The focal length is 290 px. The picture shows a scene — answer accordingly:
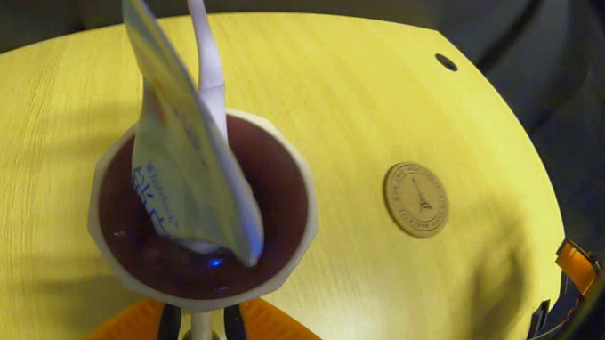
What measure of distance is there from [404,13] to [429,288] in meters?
0.505

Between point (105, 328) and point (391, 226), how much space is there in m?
0.250

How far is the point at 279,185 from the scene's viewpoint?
106 millimetres

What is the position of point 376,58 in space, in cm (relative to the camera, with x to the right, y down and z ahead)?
(12.9, -19.0, 40.9)

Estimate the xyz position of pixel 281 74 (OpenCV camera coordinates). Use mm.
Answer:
(-19, -128, 322)

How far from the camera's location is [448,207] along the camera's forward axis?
305 millimetres

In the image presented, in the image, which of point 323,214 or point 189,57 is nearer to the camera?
point 323,214

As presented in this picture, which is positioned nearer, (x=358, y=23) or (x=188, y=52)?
(x=188, y=52)

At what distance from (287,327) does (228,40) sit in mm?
360

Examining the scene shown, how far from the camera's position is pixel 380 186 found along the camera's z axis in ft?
0.933

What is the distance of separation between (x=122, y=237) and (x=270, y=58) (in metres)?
0.316

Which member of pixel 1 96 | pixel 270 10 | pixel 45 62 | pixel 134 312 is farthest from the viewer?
pixel 270 10

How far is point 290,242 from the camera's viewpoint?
0.092 meters

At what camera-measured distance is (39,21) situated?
0.188m

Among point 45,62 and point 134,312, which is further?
point 45,62

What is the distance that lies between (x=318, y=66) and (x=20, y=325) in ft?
1.475

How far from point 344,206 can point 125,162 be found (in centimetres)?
20.8

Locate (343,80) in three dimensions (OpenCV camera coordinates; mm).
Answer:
(59, -127, 352)

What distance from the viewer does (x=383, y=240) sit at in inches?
10.07

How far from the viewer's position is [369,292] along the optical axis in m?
0.227

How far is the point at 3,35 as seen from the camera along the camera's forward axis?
164mm

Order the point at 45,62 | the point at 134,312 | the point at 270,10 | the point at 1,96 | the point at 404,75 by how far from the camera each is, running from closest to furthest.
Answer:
the point at 134,312 → the point at 1,96 → the point at 45,62 → the point at 270,10 → the point at 404,75

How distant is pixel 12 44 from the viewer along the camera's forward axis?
0.617 ft
